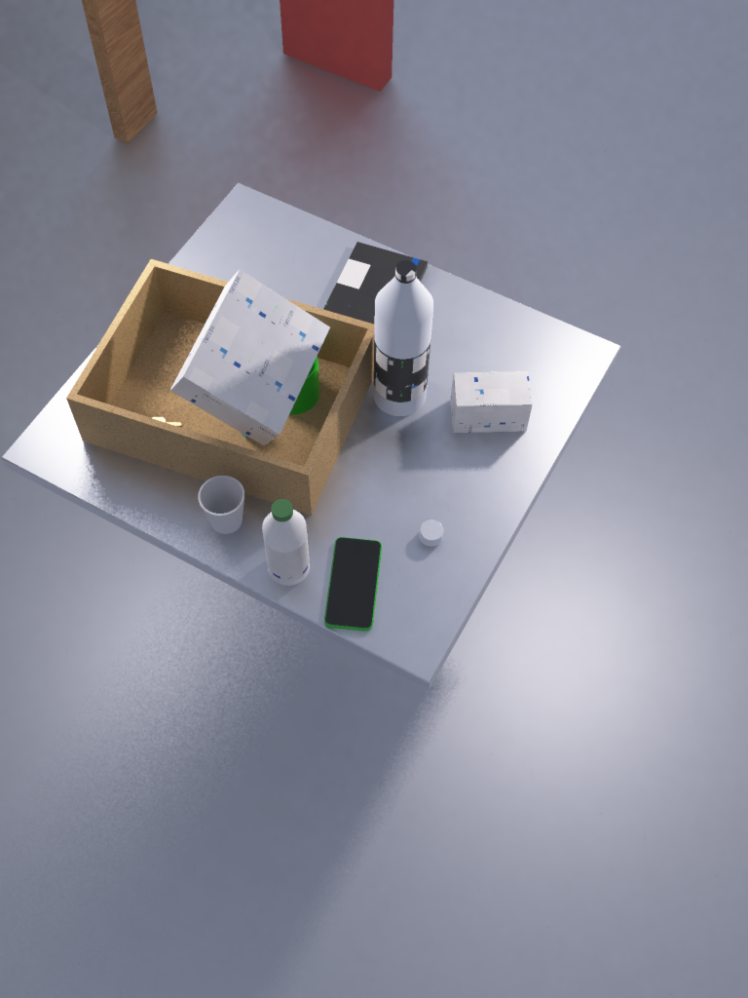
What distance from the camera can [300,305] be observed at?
6.079 feet

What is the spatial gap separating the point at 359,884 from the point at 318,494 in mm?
881

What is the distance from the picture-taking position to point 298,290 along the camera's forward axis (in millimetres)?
2024

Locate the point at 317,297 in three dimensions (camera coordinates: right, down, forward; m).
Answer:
(-0.100, -0.354, 2.016)

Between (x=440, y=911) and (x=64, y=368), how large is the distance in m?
1.578

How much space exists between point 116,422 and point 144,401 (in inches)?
5.53

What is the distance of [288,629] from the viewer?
2.512 metres

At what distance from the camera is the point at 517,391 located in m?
1.825

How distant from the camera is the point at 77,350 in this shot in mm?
2891

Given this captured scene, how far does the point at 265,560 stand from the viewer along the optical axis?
5.753 feet

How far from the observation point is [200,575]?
101.43 inches

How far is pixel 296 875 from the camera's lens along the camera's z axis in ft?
7.375

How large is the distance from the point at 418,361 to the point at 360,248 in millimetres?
381

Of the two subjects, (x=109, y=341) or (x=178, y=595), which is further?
(x=178, y=595)

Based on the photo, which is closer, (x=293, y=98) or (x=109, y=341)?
(x=109, y=341)

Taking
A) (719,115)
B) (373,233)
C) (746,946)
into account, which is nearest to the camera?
(746,946)

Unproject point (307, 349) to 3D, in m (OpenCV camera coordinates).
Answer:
(-0.103, -0.230, 1.764)
